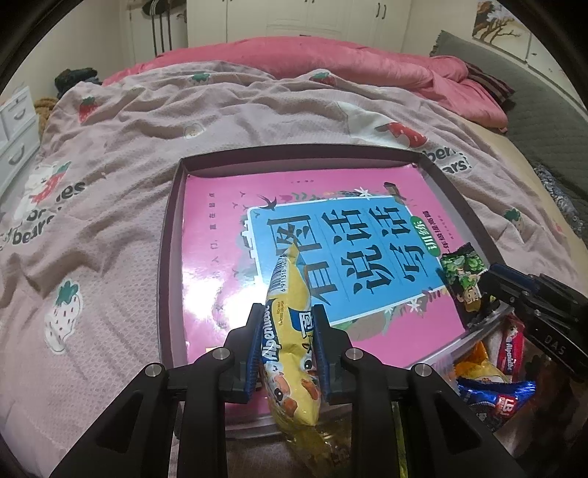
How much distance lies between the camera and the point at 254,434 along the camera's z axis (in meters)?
0.083

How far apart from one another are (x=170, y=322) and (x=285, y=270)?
0.077 m

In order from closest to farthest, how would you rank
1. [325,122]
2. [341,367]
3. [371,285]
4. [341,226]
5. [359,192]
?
1. [341,367]
2. [371,285]
3. [341,226]
4. [359,192]
5. [325,122]

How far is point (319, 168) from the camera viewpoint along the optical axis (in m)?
0.238

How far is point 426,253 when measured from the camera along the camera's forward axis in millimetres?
188

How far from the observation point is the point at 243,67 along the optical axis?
386 mm

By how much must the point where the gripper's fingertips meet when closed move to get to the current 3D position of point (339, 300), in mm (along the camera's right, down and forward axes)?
(35, 0, 26)

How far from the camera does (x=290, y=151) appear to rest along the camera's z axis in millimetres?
221

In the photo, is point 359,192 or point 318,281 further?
point 359,192

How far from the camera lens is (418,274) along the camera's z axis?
0.572 feet

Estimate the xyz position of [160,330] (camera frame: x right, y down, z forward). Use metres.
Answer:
(-0.071, 0.043, 0.105)

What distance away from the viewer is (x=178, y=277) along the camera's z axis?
14.7 cm

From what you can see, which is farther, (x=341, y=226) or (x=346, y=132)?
(x=346, y=132)

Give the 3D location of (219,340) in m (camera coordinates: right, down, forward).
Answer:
(-0.045, 0.057, 0.133)

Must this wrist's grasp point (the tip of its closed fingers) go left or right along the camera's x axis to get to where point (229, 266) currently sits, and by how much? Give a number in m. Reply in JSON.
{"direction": "left", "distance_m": 0.044}

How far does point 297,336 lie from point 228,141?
0.246 meters

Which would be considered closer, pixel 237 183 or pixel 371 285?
pixel 371 285

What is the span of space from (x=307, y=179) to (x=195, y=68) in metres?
0.411

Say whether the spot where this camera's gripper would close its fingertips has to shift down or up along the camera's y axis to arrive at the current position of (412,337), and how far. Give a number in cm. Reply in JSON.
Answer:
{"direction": "down", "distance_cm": 2.9}

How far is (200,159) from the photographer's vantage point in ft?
0.648

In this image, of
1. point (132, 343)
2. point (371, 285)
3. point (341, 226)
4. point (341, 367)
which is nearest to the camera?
point (341, 367)

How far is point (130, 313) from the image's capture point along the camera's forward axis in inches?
5.15

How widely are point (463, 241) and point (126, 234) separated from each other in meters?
0.346

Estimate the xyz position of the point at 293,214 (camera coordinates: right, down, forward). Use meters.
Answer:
(0.004, -0.033, 0.199)

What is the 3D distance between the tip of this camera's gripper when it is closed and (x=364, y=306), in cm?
6.0

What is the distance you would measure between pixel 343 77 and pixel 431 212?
1.674ft
